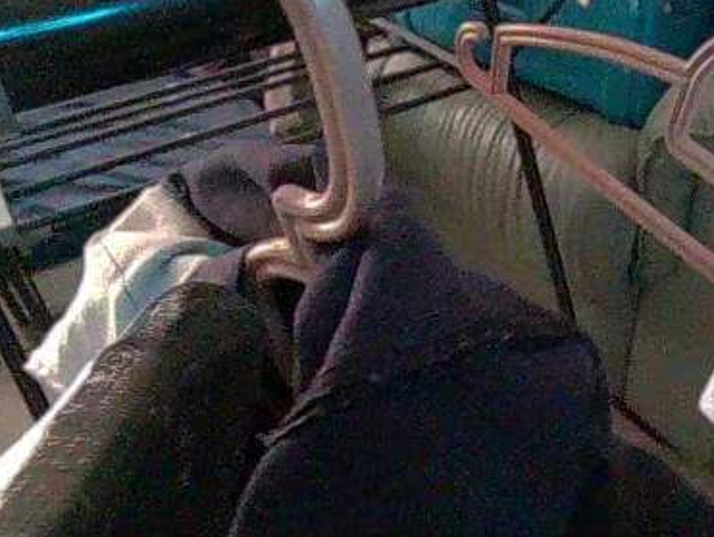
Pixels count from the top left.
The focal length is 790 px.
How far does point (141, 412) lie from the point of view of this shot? 72 mm.
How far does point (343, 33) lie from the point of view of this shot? 106 mm.
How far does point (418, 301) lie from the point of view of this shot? 106 mm.
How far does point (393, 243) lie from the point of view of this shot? 108 mm.
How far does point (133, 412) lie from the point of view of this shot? 71 mm.
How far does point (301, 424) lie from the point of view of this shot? 95 mm.
